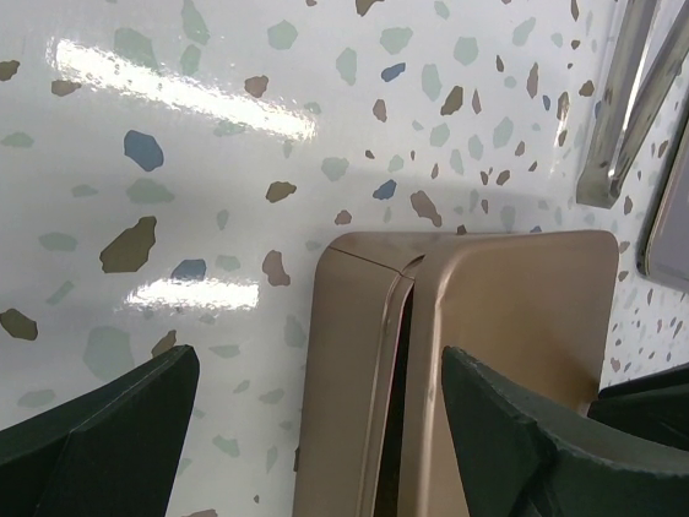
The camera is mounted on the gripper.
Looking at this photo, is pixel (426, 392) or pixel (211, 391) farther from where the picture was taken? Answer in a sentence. The more distant is pixel (211, 391).
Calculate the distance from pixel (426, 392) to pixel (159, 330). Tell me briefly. About 0.110 m, straight-line.
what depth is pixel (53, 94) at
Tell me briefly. Around 0.156 m.
